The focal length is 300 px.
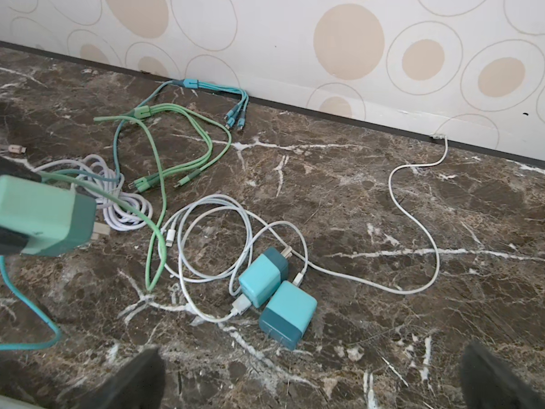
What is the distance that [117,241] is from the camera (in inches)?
14.44

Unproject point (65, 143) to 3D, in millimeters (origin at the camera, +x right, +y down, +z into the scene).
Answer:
(-277, -80, 452)

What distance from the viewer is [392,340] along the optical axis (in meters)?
0.296

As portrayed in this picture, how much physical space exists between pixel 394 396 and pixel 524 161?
0.401 metres

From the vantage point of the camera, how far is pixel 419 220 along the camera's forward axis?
37.0 cm

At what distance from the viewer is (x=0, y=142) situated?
454 mm

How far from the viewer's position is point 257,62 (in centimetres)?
49.7

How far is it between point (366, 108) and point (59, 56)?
1.834 ft

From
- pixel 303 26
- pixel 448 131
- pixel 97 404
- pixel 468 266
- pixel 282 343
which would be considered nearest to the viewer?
pixel 97 404

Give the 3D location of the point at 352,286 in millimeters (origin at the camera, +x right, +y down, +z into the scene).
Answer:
(89, 83, 327)

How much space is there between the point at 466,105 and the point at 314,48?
0.250 metres

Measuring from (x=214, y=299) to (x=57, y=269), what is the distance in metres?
0.166

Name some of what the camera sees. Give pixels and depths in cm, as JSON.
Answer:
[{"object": "plug", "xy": [38, 221], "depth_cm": 17.0}]

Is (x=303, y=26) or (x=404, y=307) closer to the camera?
(x=404, y=307)

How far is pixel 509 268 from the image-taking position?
329mm

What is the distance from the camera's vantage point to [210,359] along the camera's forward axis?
0.296 m

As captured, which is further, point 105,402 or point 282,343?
point 282,343

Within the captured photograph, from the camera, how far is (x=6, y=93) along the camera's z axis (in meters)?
0.512
